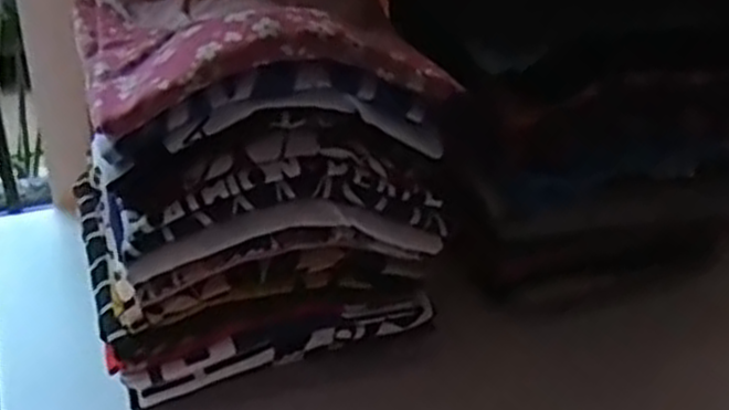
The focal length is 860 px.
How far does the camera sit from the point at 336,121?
0.546 metres

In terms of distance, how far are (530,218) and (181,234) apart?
0.975 feet

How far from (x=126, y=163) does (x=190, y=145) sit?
40 mm

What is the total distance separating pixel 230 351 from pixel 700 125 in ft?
1.323

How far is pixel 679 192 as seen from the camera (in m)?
0.728

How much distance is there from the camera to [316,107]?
538mm

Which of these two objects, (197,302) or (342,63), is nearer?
(342,63)

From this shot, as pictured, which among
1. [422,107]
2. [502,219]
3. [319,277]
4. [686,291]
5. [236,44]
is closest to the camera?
[236,44]

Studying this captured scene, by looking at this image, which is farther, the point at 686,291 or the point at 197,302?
the point at 686,291

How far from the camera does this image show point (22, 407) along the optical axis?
0.633 meters

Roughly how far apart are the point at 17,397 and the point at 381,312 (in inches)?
11.08

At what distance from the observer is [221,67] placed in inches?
19.72

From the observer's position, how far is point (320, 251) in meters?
0.593

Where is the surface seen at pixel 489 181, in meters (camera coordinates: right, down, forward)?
(0.101, -0.019, 0.697)

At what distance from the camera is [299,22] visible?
1.669 feet

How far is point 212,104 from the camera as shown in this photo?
0.512m

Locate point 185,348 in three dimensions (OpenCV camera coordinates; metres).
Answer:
(-0.126, 0.101, 0.604)

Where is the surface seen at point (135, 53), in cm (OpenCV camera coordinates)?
(-14.8, -9.8, 54.6)

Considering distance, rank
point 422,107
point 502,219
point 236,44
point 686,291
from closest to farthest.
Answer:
1. point 236,44
2. point 422,107
3. point 502,219
4. point 686,291

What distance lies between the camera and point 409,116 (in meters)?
0.555

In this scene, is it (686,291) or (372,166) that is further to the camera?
(686,291)

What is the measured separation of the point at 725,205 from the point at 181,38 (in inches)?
20.27

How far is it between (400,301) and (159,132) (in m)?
0.242
